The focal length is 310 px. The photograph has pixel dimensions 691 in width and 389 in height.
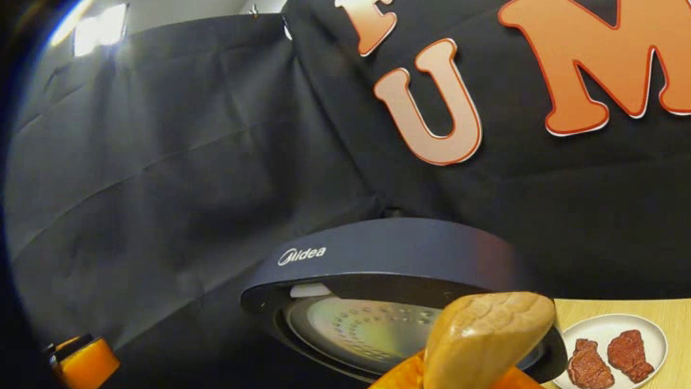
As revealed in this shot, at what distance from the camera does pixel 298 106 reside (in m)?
0.999

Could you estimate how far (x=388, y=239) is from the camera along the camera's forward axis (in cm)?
12.9

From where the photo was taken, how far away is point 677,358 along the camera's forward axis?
167 mm

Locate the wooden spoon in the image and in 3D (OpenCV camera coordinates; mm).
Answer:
(485, 348), at (35, 49, 68)

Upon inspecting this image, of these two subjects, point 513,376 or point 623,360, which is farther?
point 623,360

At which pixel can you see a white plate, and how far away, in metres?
[611,355], 0.262 metres

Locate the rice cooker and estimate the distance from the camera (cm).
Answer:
(390, 282), 11.2 cm

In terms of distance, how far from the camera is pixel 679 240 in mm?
272

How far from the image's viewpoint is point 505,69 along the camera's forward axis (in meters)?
0.448

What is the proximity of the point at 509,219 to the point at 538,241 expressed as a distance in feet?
0.272

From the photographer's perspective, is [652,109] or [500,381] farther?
[652,109]

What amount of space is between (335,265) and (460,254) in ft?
0.174

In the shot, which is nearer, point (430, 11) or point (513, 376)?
point (513, 376)

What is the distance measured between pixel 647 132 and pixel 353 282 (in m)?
0.501

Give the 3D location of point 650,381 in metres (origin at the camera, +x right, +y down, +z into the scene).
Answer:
(0.382, 0.302, 0.172)

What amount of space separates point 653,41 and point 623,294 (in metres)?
0.566

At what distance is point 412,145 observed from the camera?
2.388 ft

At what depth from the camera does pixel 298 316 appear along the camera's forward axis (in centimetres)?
20.9

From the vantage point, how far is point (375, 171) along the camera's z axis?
2.961ft

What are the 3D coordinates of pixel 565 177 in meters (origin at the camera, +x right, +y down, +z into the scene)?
(0.382, -0.041, 0.435)
